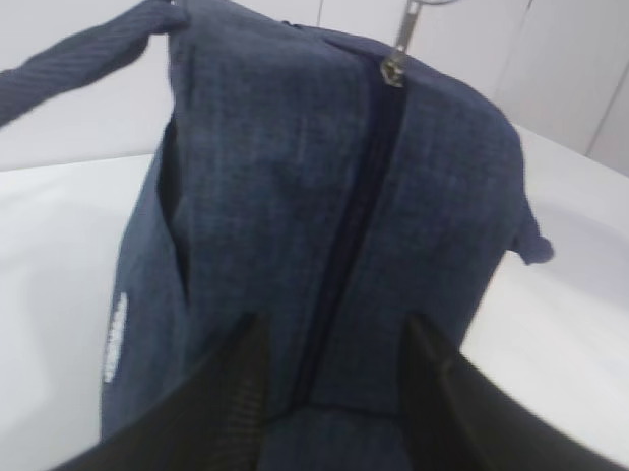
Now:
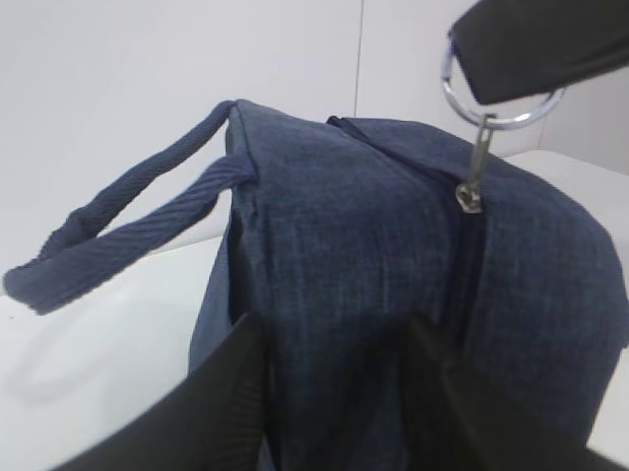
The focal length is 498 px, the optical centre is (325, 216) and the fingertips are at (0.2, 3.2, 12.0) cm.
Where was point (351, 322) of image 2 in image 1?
[265, 163]
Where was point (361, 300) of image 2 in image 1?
[276, 145]
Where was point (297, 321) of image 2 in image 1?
[211, 150]
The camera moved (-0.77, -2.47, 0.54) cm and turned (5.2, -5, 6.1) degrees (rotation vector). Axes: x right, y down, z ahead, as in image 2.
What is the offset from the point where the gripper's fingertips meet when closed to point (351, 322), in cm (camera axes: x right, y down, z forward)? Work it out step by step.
Same point in image 1: (265, 163)
Lens distortion: small
Corrected for the turn = (265, 163) rotated by (-5.2, 5, -6.1) degrees = (306, 213)
Shift in y = 213 − 322 = -109 px
Pixels from centre = 213 − 216 = -3 px
Depth = (focal length × move down − pixels from centre × move ahead) / shift = (498 × (-2.47) − (-3) × 0.54) / (-109) = (-1230.06 − (-1.62)) / (-109) = -1228.44 / (-109) = 11.3 cm
Right of the camera = (x − centre x) × depth / focal length = (351 − 325) × 11.3 / 498 = 0.6 cm
Down from the camera = (y − centre y) × depth / focal length = (322 − 216) × 11.3 / 498 = 2.4 cm
Offset = (right, down, depth) − fingertips = (0.6, 2.4, 11.3) − (0.2, 3.2, 12.0) = (0.4, -0.8, -0.7) cm
Would the fingertips close on that exact spot? yes
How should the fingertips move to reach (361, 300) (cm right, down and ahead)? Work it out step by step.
Same point in image 1: (276, 145)
Lens distortion: small
Corrected for the turn = (276, 145) rotated by (-5.2, 5, -6.1) degrees = (315, 194)
Shift in y = 194 − 300 = -106 px
Pixels from centre = 194 − 216 = -22 px
Depth = (focal length × move down − pixels from centre × move ahead) / shift = (498 × (-2.47) − (-22) × 0.54) / (-106) = (-1230.06 − (-11.88)) / (-106) = -1218.18 / (-106) = 11.5 cm
Right of the camera = (x − centre x) × depth / focal length = (361 − 325) × 11.5 / 498 = 0.8 cm
Down from the camera = (y − centre y) × depth / focal length = (300 − 216) × 11.5 / 498 = 1.9 cm
Offset = (right, down, depth) − fingertips = (0.8, 1.9, 11.5) − (0.2, 3.2, 12.0) = (0.6, -1.3, -0.5) cm
Would the fingertips close on that exact spot? maybe
